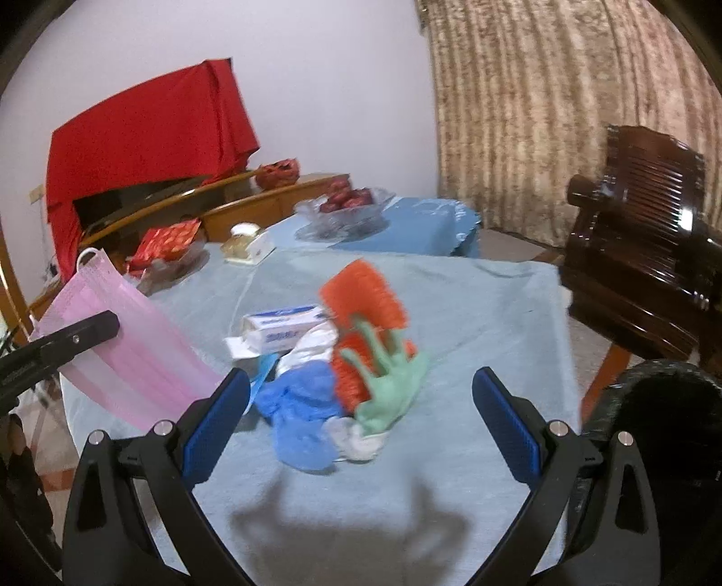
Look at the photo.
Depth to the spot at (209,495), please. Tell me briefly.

Around 16.7 cm.

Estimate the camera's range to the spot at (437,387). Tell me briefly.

25.8 cm.

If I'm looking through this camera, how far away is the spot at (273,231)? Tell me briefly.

About 84.1 cm from the camera.

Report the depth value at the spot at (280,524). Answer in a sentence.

It's roughly 15.1 cm from the lens.

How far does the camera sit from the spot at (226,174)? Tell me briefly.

About 110.2 cm.

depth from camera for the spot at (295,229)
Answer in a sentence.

I'd estimate 81.2 cm.

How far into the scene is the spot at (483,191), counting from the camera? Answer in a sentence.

That's 201.5 cm.

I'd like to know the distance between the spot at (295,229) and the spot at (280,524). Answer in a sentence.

My estimate is 77.4 cm.

